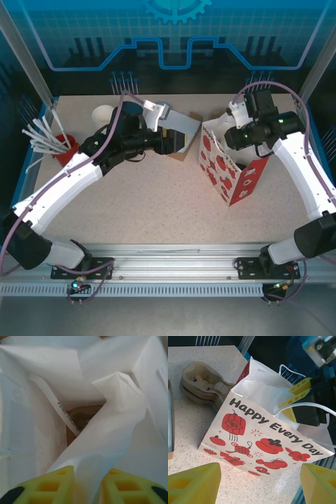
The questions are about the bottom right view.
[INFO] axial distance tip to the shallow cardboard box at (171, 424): 23 cm
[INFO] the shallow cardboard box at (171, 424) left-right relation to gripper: Left
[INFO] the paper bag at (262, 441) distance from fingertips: 17 cm
